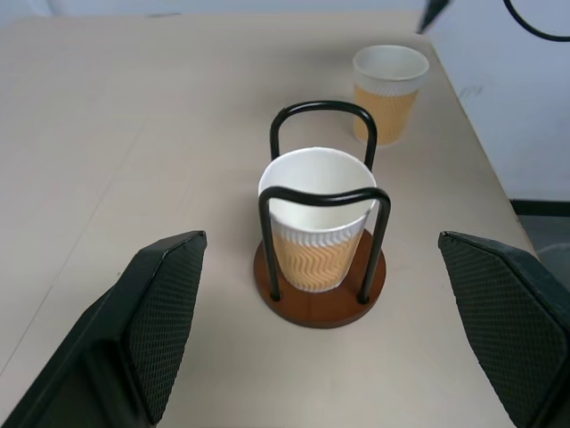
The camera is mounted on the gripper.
Question: Straight-line distance, the spot at pixel (188, 116) to the spot at pixel (299, 384)? Measure in m. Leave out the unit.
Answer: 0.341

Question: The spot at pixel (459, 185) is how far from the spot at pixel (258, 317)? Measure in m. Leave out the unit.
Answer: 0.235

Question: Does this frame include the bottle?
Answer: no

Question: How far apart, point to point, are the holder at (321, 294) and the spot at pixel (349, 362)? Measure in m. Leave out the unit. If something is missing from the image, reply None.
Answer: 0.050

